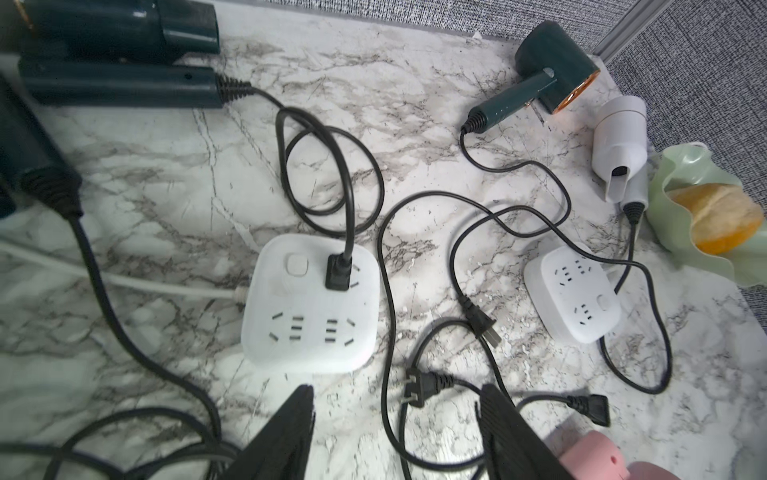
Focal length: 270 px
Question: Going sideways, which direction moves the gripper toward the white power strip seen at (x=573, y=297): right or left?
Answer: right

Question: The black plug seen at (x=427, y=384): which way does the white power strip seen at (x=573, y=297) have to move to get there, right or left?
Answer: left

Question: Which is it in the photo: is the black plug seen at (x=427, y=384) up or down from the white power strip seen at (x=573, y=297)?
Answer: down

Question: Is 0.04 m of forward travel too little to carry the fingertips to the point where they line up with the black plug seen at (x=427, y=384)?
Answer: yes

